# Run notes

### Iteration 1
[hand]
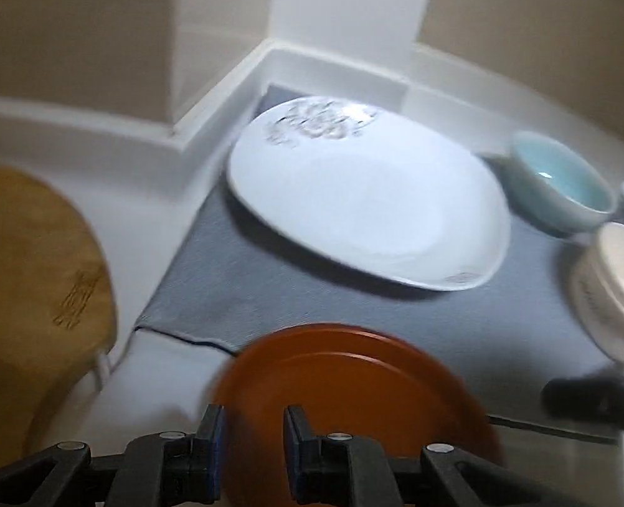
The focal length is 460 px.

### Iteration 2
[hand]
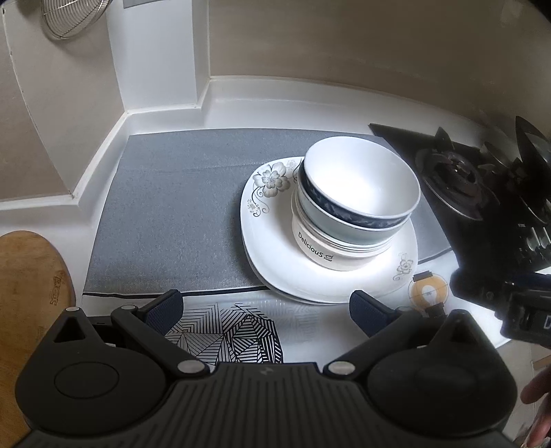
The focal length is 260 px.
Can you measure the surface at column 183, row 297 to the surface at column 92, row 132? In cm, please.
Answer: It's about 28.9 centimeters.
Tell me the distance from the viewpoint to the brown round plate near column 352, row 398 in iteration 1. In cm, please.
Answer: Close to 23.6 centimeters.
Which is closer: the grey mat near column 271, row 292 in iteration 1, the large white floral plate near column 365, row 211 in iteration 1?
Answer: It looks like the grey mat is nearer.
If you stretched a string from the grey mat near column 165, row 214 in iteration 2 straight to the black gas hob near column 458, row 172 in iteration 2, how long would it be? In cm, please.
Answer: Roughly 54.2 centimeters.
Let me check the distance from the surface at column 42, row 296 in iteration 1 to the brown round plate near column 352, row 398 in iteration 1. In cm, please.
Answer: The distance is about 18.1 centimeters.
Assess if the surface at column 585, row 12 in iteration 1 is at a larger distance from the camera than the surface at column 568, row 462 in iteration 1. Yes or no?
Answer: yes
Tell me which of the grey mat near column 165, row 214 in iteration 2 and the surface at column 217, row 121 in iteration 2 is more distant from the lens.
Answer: That would be the surface at column 217, row 121 in iteration 2.
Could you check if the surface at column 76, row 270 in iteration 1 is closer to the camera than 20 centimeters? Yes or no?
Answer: no
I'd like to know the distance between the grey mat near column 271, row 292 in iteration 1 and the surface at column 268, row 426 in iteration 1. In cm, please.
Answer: Estimated: 9.5 centimeters.
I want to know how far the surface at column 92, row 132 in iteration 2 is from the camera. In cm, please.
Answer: Approximately 30.4 centimeters.
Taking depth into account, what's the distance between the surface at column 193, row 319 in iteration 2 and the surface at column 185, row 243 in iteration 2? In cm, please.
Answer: ~10.0 centimeters
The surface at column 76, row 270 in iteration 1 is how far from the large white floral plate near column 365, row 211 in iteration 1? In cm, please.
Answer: Looks like 21.0 centimeters.
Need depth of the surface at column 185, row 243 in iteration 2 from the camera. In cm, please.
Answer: I'd say 30.8 centimeters.
